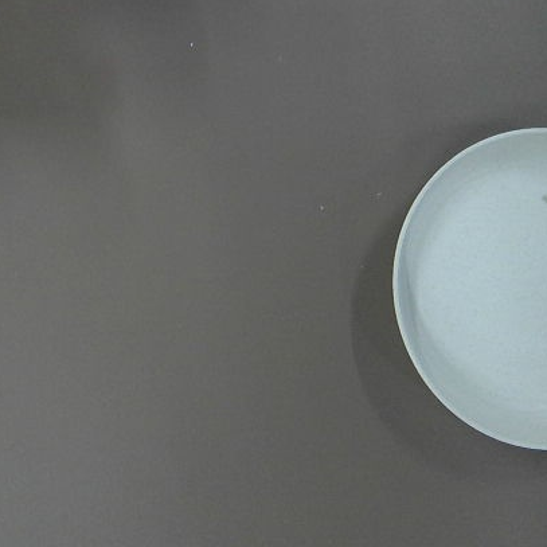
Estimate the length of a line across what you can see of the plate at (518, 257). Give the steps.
Real size ≈ 20.6 cm
Edge pixels: (516, 131), (516, 444)
Size in the image = 444 - 131 = 313 px
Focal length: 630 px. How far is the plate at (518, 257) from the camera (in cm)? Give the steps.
Depth = focal length · real size / size in the image = 630 · 20.6 / 313 = 41.5 cm
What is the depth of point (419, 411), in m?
0.416
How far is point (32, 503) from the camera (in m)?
0.400
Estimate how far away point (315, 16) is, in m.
0.486
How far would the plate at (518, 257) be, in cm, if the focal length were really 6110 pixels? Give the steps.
Depth = focal length · real size / size in the image = 6110 · 20.6 / 313 = 402.1 cm
